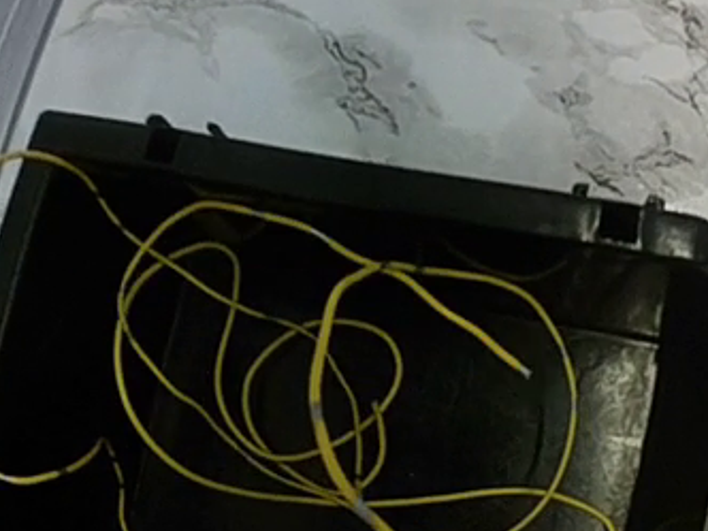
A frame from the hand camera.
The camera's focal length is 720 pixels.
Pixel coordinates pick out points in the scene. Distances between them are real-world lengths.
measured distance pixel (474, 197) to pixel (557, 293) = 5 centimetres
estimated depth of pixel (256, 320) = 21 centimetres
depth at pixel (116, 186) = 15 centimetres
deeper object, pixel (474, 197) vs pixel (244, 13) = pixel (244, 13)
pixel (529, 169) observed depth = 21 centimetres
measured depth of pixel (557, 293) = 16 centimetres
